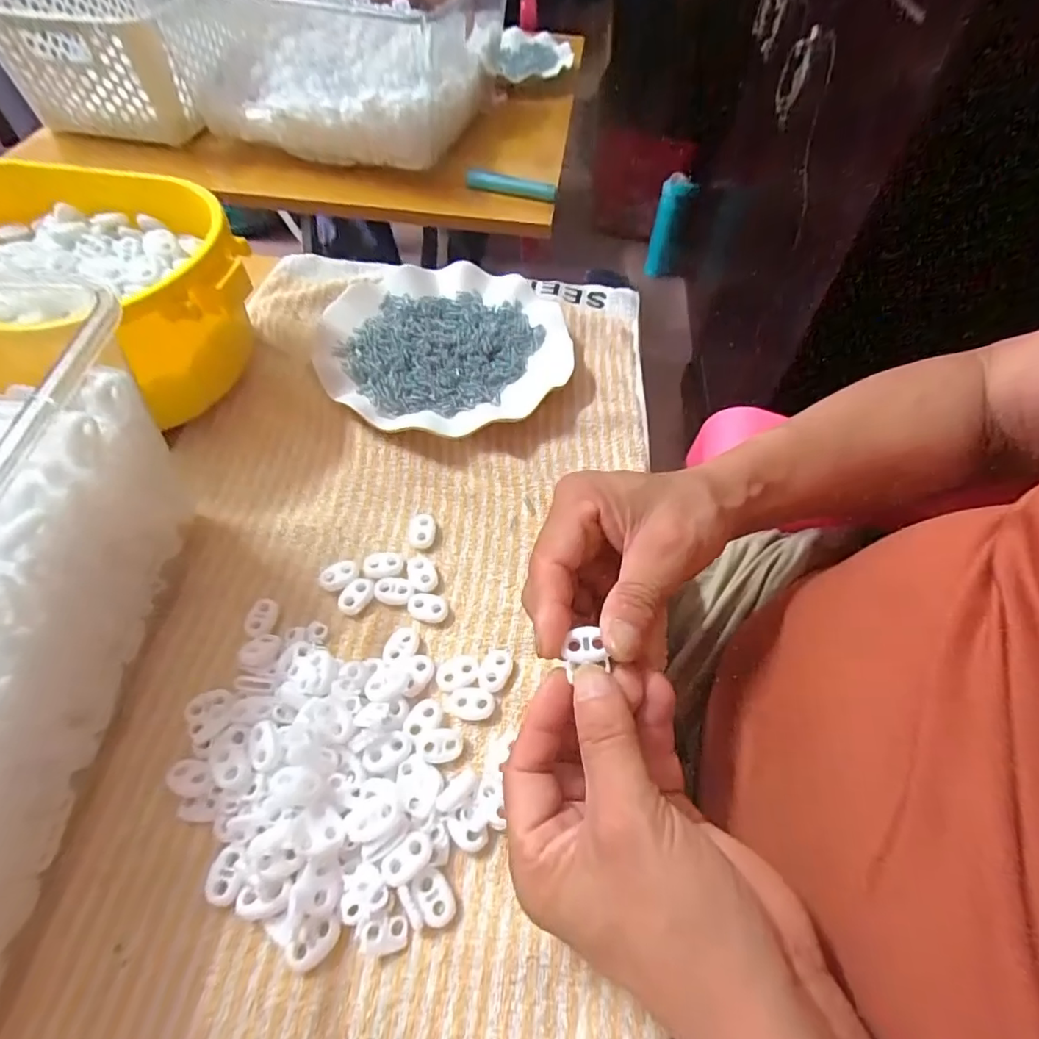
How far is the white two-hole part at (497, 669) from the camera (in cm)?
29.0
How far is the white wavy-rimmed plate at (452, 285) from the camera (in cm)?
42.1
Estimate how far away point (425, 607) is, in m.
0.305
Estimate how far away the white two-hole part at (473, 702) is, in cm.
28.0
